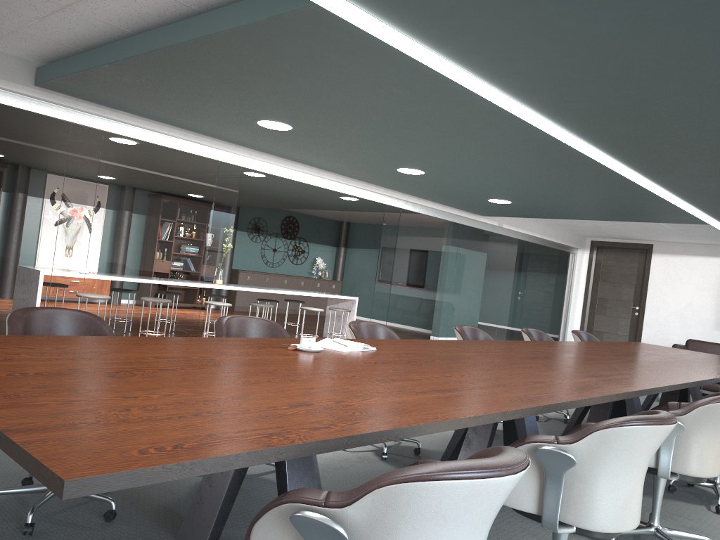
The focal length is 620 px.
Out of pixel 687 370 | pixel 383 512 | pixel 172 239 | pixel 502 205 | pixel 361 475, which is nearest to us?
pixel 383 512

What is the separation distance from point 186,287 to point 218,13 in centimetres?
297

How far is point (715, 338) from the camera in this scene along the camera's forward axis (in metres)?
9.49

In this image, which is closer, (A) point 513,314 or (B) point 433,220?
(B) point 433,220

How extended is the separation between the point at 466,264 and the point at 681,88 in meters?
5.77

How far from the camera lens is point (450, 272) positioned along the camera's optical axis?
26.7 ft

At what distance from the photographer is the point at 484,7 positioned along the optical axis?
215 centimetres

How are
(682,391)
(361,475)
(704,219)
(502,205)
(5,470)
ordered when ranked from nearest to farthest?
(5,470)
(361,475)
(682,391)
(704,219)
(502,205)

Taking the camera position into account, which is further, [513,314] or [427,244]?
[513,314]

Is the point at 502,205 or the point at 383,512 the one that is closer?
the point at 383,512

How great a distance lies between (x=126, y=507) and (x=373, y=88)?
7.50ft

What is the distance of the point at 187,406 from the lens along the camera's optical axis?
147cm

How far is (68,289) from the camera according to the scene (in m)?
4.56

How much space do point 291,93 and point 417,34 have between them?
124 centimetres

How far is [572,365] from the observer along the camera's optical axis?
3505 millimetres

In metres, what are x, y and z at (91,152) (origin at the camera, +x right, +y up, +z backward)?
(-1.98, 0.87, -4.60)

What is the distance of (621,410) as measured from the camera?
4567 mm

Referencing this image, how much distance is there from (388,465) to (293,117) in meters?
2.28

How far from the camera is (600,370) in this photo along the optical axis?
3402 mm

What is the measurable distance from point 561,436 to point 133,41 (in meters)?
2.82

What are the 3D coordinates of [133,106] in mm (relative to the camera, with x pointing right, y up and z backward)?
(-1598, 1155, -4407)

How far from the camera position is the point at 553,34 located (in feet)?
7.53

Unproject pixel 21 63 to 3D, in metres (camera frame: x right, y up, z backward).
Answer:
(-2.24, 1.36, -4.12)
